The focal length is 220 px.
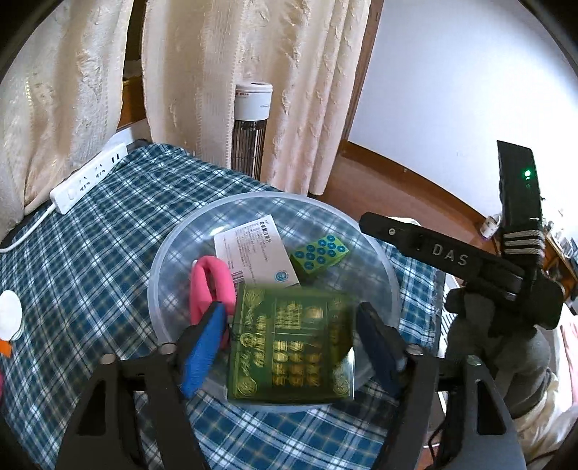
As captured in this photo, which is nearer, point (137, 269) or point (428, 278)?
point (137, 269)

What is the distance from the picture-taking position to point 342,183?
1816 mm

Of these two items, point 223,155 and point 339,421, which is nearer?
point 339,421

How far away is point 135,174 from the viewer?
30.4 cm

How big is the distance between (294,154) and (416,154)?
1669 mm

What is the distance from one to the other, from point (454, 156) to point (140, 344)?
264.9 centimetres

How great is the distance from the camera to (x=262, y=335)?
0.296 ft

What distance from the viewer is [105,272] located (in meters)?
0.18

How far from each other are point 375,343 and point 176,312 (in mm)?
163

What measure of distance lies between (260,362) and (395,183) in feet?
7.79

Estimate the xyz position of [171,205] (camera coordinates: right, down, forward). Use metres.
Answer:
(-0.156, -0.051, 0.260)

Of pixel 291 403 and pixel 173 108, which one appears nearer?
pixel 291 403

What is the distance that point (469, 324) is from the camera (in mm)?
113

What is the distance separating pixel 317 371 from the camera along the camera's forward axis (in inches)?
3.28

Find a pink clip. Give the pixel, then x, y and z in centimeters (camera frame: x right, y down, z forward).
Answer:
[210, 286], at (-6.4, 3.3, 16.9)

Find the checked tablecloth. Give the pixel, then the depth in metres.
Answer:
(108, 224), 0.224 metres

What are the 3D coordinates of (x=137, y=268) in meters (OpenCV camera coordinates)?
(-0.159, 0.025, 0.192)

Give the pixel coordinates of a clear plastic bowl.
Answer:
(173, 253)

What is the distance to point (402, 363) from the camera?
0.203ft

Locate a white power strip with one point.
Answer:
(90, 177)

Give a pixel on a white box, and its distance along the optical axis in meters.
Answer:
(253, 253), 0.194 meters

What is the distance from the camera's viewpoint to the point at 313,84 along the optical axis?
0.83 meters
